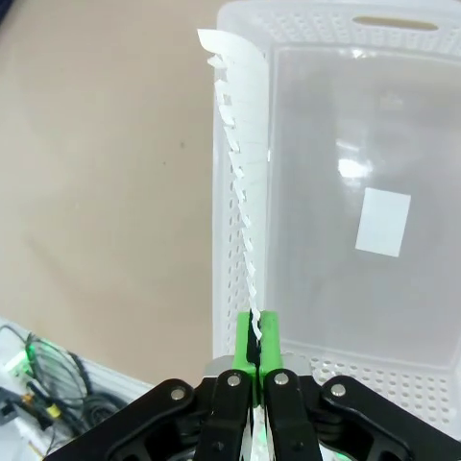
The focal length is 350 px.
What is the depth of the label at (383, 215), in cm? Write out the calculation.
Actual size: about 4.9 cm
Edge pixels: (376, 253), (388, 191)
Size in pixels = sqrt((388 - 376)^2 + (253 - 191)^2) = 63 px
Depth = focal length * actual size / size in pixels = 350 * 4.9 / 63 = 27.2 cm
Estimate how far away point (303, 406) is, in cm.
8.7
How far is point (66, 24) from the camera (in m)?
0.300
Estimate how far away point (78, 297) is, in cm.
40.7
